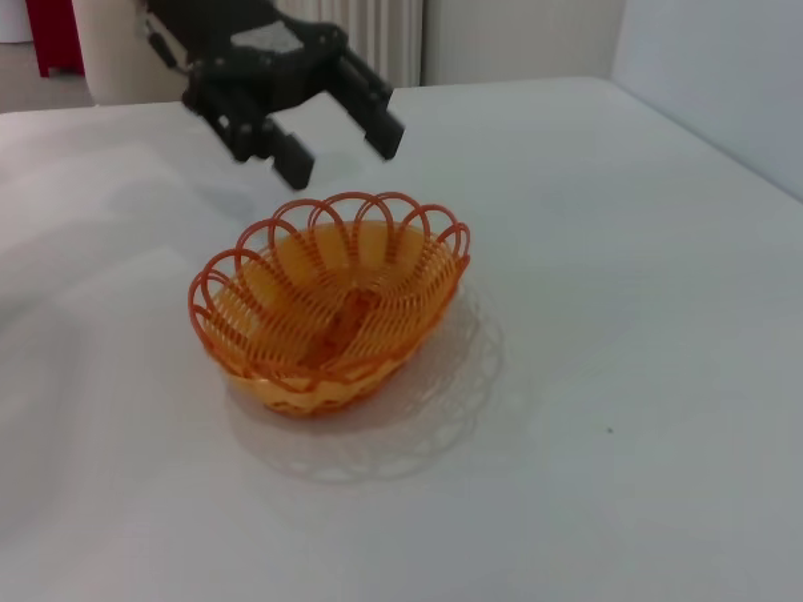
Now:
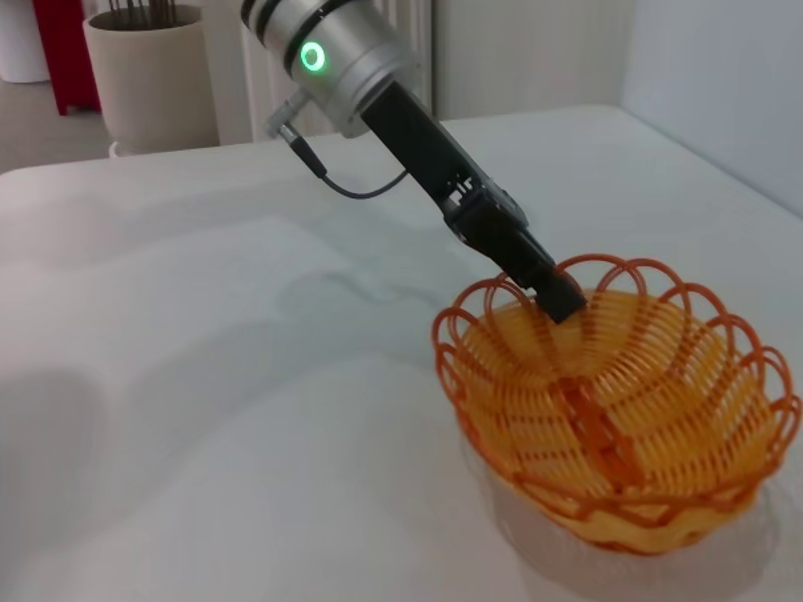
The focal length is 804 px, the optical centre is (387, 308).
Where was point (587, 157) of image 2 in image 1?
[575, 124]
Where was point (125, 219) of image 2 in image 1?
[112, 163]
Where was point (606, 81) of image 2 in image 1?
[596, 55]
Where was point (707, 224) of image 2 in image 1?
[690, 190]
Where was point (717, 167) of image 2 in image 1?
[701, 138]
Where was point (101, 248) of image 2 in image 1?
[88, 189]
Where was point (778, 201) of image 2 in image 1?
[760, 172]
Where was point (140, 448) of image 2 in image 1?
[126, 376]
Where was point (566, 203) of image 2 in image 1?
[553, 165]
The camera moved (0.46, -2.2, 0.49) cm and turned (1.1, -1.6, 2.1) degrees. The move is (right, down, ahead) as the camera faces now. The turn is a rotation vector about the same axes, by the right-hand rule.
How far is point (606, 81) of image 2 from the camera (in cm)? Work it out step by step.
In image 1: (596, 55)
Lens distortion: small
With the camera's turn undone = (596, 55) rotated by (-1.1, 1.6, -2.1) degrees = (610, 62)
Disparity in y = 62 - 81 = -19 px
Pixels from centre = 62 - 308 = -246 px
Depth = (focal length × move down - pixels from centre × move ahead) / disparity = (804 × (-2.2) - (-246) × 0.49) / (-19) = (-1768.8 - (-120.54)) / (-19) = -1648.26 / (-19) = 86.8 cm
